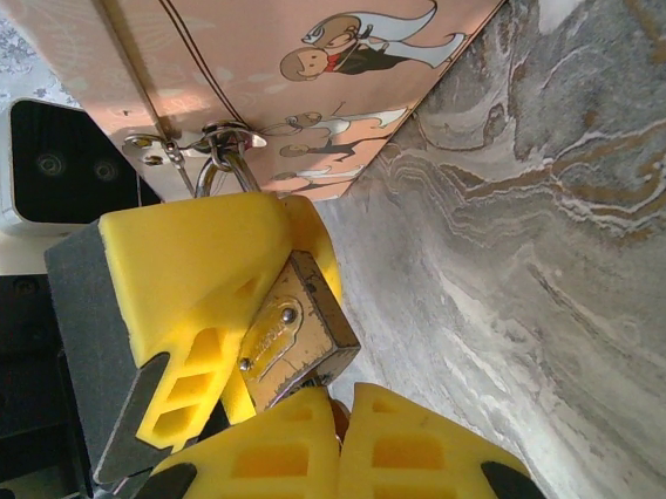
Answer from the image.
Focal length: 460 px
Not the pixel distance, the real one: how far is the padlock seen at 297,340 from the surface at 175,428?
Just about 0.039 meters.
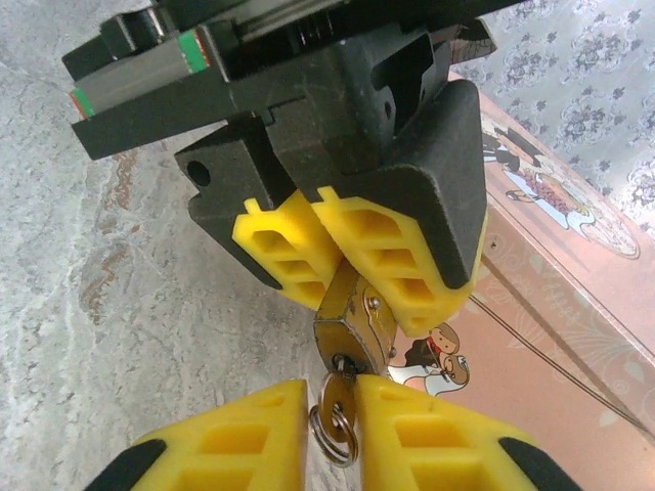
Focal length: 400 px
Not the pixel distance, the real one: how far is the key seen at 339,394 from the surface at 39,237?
Just about 0.121 meters.
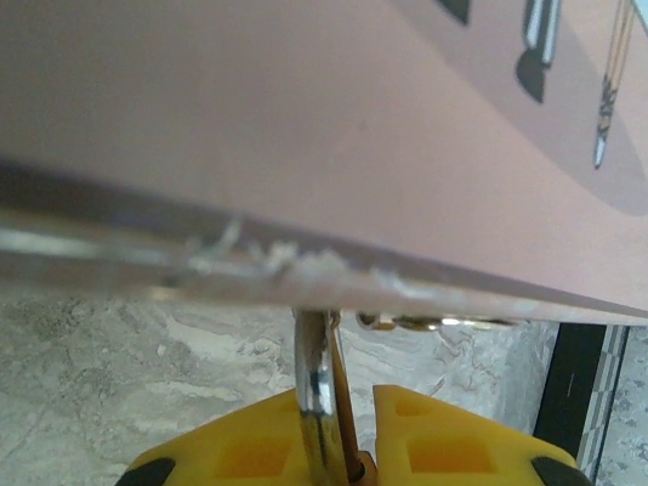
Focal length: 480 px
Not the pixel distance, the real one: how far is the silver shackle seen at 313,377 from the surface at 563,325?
Just about 0.470 meters.
